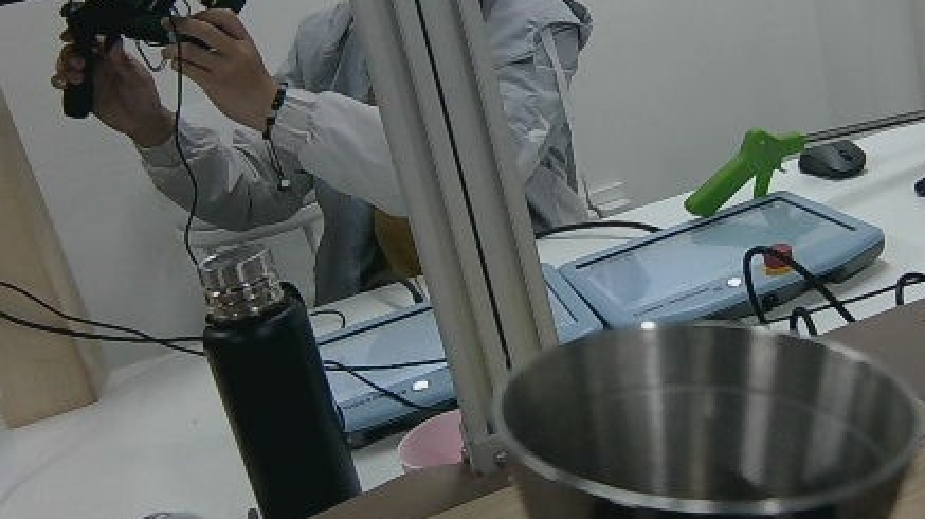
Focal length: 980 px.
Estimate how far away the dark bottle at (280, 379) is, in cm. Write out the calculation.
Physical size ≈ 6.7 cm
Endpoints: (223, 398), (321, 366)
Size in the image = √((321 - 223)² + (398 - 366)²) = 103 px
Distance from the camera = focal length · physical size / size in the image = 980 · 6.7 / 103 = 63.7 cm
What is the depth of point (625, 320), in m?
0.921
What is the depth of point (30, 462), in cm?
95.8
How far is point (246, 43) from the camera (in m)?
1.101
